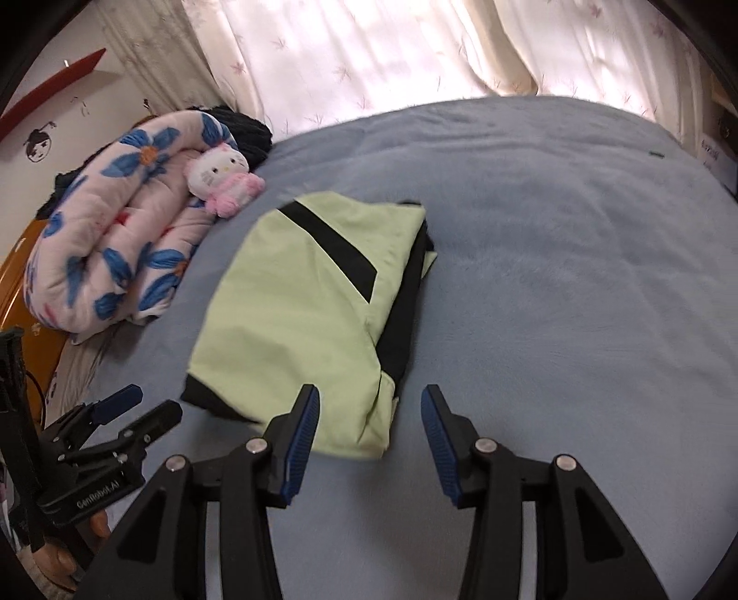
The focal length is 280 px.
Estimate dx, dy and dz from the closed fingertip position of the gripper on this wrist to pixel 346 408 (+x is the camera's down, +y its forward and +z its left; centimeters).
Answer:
(3.4, 8.1, 2.0)

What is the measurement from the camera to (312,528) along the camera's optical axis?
0.18 m

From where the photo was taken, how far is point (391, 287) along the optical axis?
0.809ft

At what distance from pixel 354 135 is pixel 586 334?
2.480 ft

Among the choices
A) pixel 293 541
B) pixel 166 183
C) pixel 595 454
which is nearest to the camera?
pixel 595 454

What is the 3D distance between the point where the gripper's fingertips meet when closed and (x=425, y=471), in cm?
10.6

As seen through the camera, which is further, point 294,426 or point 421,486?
point 421,486

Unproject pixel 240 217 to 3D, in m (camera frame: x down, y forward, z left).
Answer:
(-0.232, 0.572, 0.300)

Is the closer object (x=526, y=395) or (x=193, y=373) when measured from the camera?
(x=526, y=395)

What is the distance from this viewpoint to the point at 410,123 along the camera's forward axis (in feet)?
2.00

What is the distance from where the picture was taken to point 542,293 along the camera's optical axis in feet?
0.79

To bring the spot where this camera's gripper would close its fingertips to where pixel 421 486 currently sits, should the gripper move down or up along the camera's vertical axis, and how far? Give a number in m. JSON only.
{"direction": "down", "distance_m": 0.089}

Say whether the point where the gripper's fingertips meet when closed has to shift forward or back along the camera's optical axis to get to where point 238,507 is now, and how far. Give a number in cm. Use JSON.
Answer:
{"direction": "back", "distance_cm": 7.7}

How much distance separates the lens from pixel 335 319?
9.86 inches

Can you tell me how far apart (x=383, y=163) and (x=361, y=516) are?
1.816ft

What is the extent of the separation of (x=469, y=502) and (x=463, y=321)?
208 millimetres

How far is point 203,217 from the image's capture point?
23.19 inches

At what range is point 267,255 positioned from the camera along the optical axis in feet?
1.06

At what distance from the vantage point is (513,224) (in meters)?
0.30

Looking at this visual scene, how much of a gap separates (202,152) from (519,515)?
869 millimetres

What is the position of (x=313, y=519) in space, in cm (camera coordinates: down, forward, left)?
(16.6, 18.6, 4.7)

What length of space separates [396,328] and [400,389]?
53 mm

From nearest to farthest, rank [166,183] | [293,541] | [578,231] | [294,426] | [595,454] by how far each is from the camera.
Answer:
1. [294,426]
2. [595,454]
3. [293,541]
4. [578,231]
5. [166,183]

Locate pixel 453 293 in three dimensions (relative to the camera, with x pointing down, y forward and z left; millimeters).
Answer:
(-25, 277, -84)

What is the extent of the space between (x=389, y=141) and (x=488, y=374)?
0.58m

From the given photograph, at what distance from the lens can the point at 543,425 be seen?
0.17 meters

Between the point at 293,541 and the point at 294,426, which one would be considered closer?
the point at 294,426
